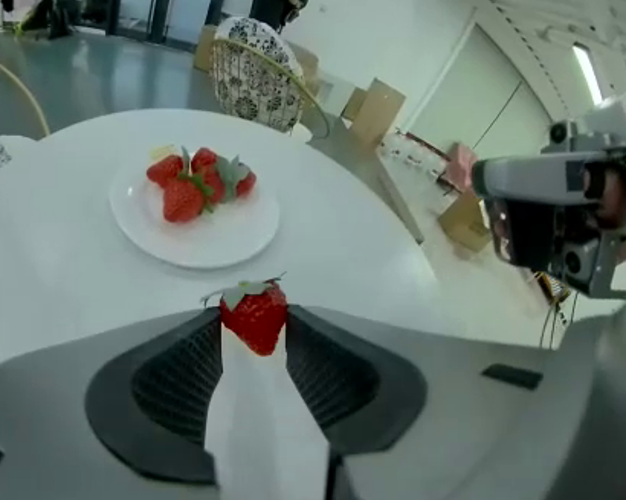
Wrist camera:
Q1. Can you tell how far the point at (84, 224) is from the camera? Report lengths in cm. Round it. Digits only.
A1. 12

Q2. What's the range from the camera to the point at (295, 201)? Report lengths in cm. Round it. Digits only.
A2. 26

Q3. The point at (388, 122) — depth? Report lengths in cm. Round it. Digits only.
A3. 319

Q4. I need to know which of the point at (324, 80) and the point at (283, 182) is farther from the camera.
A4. point at (324, 80)

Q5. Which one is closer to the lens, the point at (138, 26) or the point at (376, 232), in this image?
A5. point at (376, 232)

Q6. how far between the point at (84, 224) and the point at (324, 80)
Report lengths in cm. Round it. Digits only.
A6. 336

